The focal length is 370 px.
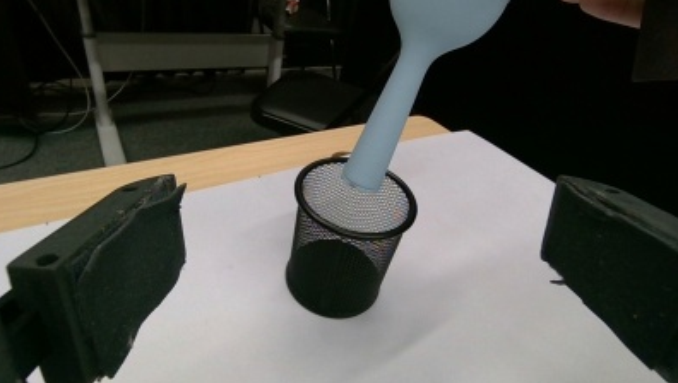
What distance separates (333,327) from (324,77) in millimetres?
1134

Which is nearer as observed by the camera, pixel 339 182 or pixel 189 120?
pixel 339 182

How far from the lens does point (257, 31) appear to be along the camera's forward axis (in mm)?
2027

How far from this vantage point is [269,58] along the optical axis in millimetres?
1732

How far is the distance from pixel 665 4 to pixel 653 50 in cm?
2.1

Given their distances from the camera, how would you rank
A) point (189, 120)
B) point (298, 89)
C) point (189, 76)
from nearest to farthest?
1. point (298, 89)
2. point (189, 120)
3. point (189, 76)

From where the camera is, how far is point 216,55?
5.283ft

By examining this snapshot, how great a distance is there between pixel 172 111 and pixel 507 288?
1743mm

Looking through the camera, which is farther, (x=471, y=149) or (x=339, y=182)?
(x=471, y=149)

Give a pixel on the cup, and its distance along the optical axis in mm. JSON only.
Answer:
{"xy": [350, 238], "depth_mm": 239}

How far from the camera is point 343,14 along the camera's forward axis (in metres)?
2.130

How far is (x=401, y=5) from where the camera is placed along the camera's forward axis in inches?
8.72

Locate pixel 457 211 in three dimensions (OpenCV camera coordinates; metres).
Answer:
(0.143, 0.024, 0.446)

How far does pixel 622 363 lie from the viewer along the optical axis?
31.8cm

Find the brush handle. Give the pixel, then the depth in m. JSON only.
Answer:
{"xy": [387, 123], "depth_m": 0.249}

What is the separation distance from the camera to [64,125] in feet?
4.898

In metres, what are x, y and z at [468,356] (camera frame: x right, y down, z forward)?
(0.102, 0.131, 0.294)

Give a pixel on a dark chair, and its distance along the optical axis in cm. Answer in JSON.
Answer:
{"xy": [307, 103], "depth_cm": 111.8}

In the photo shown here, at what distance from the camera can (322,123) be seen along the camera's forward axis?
1.035 meters

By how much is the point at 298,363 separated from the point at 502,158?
0.465 metres
